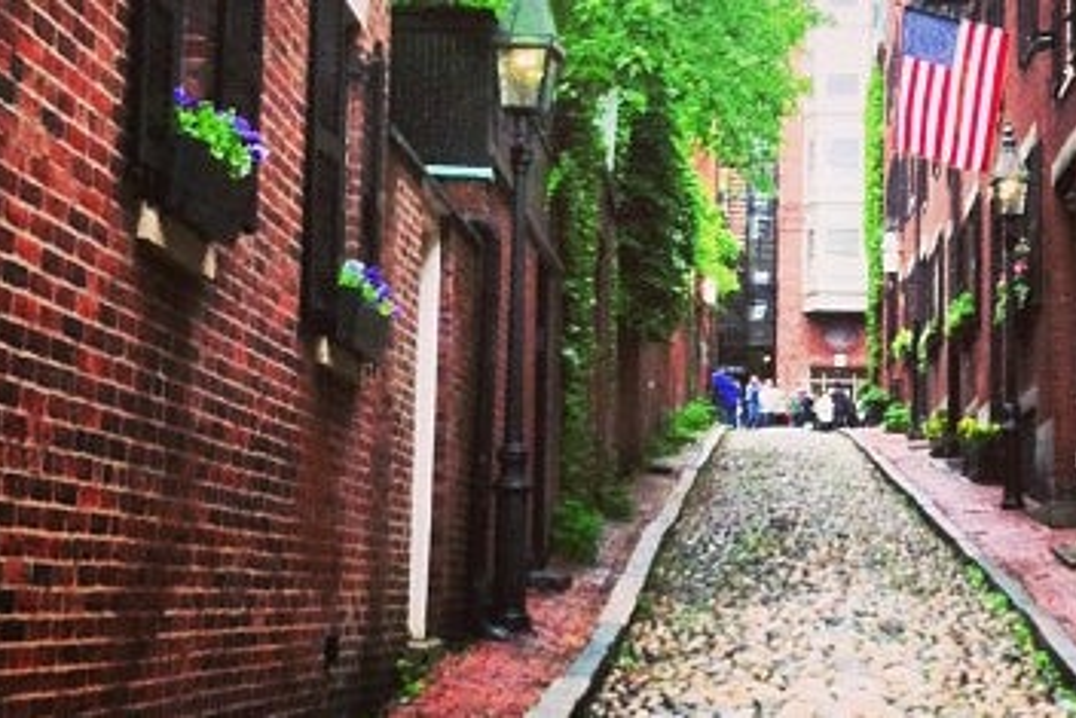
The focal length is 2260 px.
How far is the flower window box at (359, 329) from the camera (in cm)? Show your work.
Edges: (354, 290), (354, 358)
Physical span ~ 31.0 cm
Span in pixels = 358 - 290 = 68 px
Depth = focal length * physical span / span in pixels = 2260 * 31.0 / 68 = 1030.3 cm
